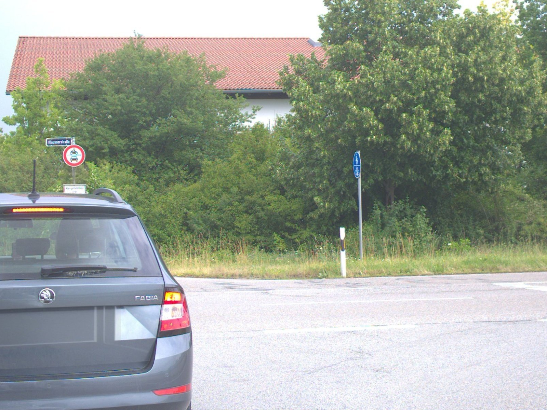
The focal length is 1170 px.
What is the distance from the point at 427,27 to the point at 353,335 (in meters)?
22.3

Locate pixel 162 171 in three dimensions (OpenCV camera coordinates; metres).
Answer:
(-3.64, -1.10, 38.38)

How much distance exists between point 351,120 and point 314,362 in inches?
882

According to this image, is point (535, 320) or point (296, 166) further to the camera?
point (296, 166)

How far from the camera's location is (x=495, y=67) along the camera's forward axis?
31.9 m

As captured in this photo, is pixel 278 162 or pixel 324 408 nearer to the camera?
pixel 324 408

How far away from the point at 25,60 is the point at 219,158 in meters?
18.1

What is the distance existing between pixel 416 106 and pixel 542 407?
78.8 feet

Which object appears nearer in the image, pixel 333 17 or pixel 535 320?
pixel 535 320

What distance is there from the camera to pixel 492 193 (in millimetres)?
34344

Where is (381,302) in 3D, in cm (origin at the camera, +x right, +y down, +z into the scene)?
(151, 135, 1640)

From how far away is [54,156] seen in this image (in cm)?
3748

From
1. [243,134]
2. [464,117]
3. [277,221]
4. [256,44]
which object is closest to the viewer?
[464,117]

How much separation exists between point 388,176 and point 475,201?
5.93m

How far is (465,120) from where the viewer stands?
32.1m

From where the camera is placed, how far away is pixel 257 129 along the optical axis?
134ft

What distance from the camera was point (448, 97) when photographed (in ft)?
101

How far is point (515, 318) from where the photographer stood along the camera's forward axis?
43.6 ft

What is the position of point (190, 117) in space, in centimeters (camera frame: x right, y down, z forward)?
(-267, -281, 3761)

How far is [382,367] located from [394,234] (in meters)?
22.4

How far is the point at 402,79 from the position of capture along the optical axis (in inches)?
1224

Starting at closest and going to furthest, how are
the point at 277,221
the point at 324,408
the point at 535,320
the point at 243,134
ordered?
the point at 324,408, the point at 535,320, the point at 277,221, the point at 243,134

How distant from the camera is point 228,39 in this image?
6097 cm
